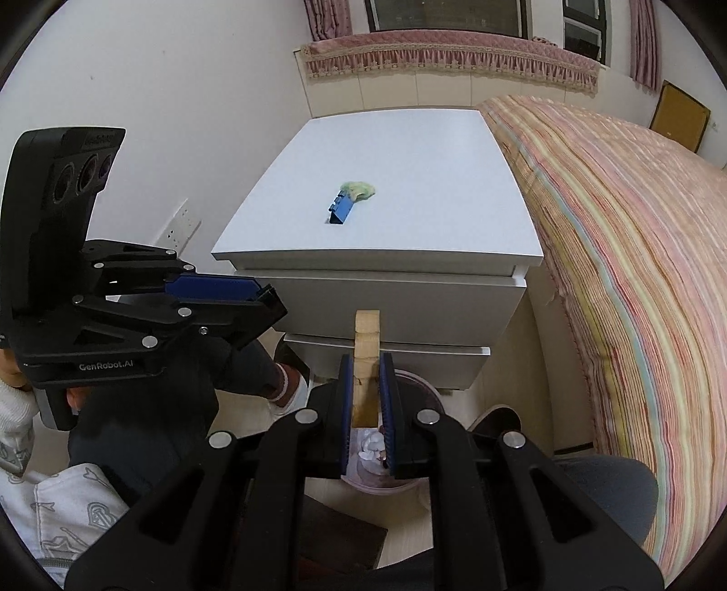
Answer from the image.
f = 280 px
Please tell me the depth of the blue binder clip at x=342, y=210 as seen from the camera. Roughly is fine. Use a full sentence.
The blue binder clip at x=342, y=210 is at a depth of 11 in.
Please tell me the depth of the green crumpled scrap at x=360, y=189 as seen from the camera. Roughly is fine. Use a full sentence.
The green crumpled scrap at x=360, y=189 is at a depth of 11 in.
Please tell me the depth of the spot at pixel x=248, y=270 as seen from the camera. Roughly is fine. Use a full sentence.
The spot at pixel x=248, y=270 is at a depth of 13 in.
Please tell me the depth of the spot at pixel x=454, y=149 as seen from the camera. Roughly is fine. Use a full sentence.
The spot at pixel x=454, y=149 is at a depth of 13 in.
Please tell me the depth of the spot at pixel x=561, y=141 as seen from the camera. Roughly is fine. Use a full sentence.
The spot at pixel x=561, y=141 is at a depth of 19 in.
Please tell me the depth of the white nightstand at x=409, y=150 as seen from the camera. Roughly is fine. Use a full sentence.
The white nightstand at x=409, y=150 is at a depth of 14 in.
